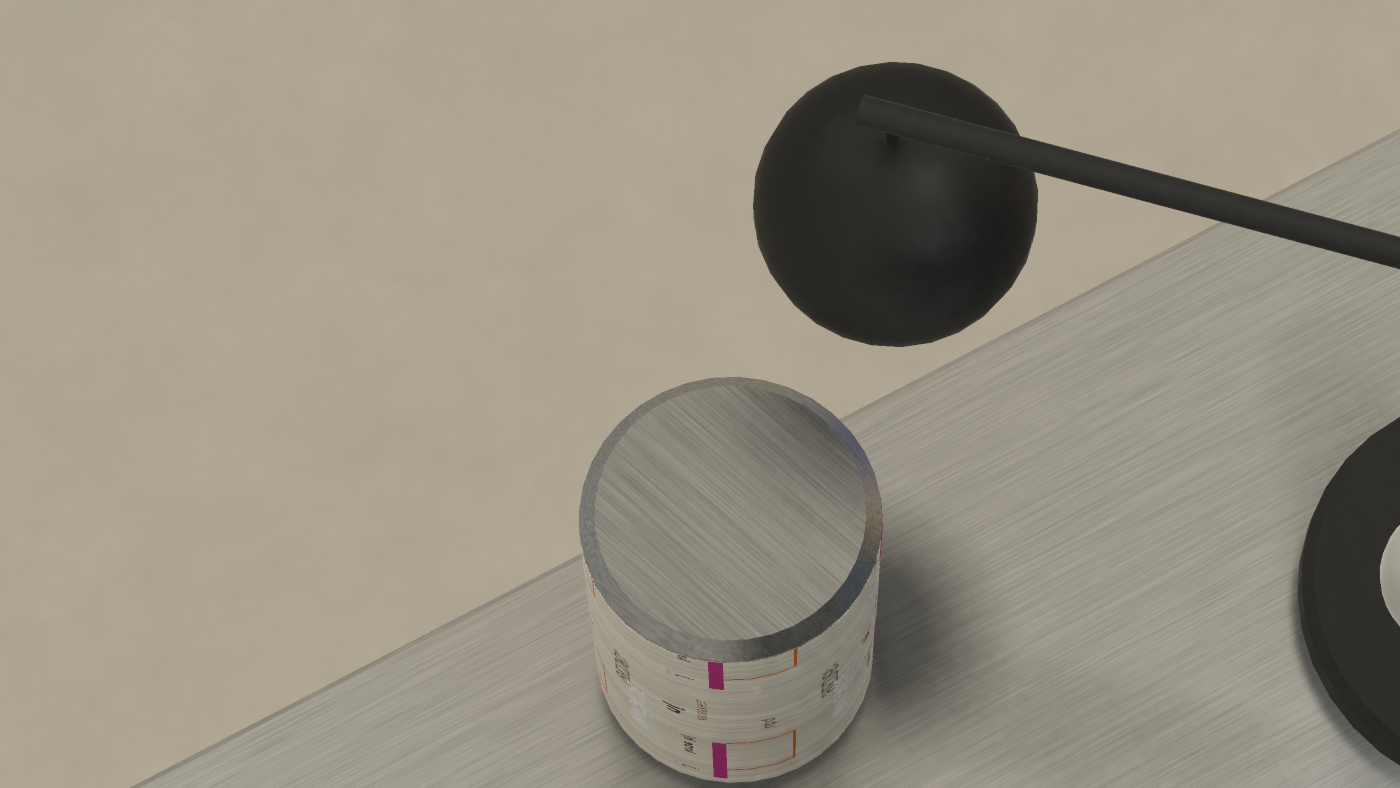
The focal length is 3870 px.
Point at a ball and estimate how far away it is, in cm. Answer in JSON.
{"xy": [890, 211], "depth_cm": 88.4}
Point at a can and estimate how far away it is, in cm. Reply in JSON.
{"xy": [732, 576], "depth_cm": 93.3}
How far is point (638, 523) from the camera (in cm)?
93.9
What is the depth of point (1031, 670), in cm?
103.8
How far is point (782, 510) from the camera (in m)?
0.939
